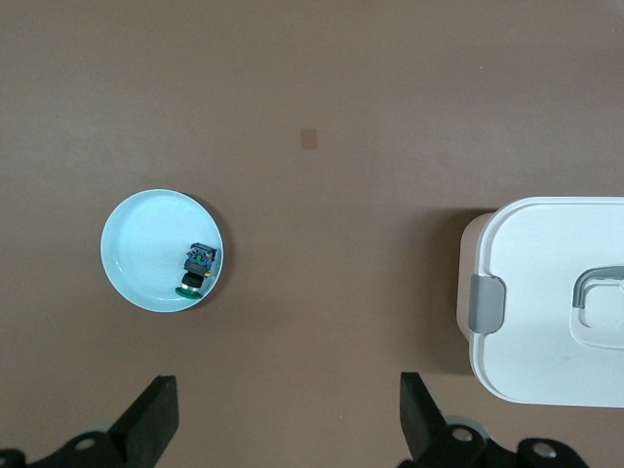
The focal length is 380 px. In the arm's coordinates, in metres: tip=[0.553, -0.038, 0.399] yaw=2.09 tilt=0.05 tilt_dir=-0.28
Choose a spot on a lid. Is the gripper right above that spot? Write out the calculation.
Lid: at (547, 288)
Where the gripper would land: (318, 246)
Offset right in the picture ≈ 0.256 m
Offset up in the picture ≈ -0.028 m
Picture right, in the arm's axes = (cos(yaw), sin(yaw)) = (cos(2.09), sin(2.09)) = (-0.496, 0.868)
Picture up, in the arm's axes = (-sin(yaw), cos(yaw)) = (-0.868, -0.496)
Move = offset right × picture right + offset up × picture up = 0.256 × (-0.496, 0.868) + (-0.028) × (-0.868, -0.496) = (-0.103, 0.236) m
Goal = tip + move = (0.553, -0.038) + (-0.103, 0.236) = (0.450, 0.198) m
Length of the move = √((-0.103)² + 0.236²) = 0.257 m
Lined up (within 0.02 m)? 0.257 ≥ 0.02, so no
